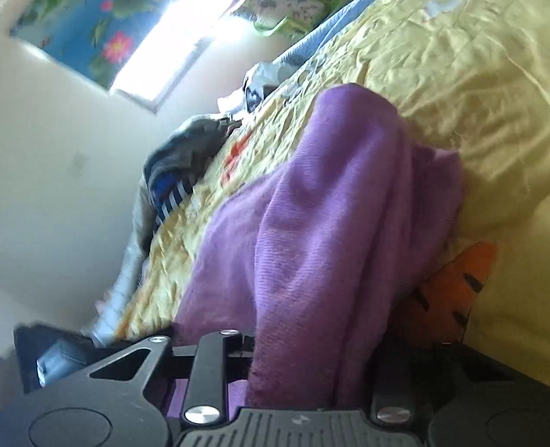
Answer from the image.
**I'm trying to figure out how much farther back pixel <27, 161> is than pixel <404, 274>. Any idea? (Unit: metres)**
About 1.68 m.

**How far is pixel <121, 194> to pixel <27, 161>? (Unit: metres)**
Approximately 0.80 m.

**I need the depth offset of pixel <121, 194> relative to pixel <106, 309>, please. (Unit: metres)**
It's 0.82 m farther away.

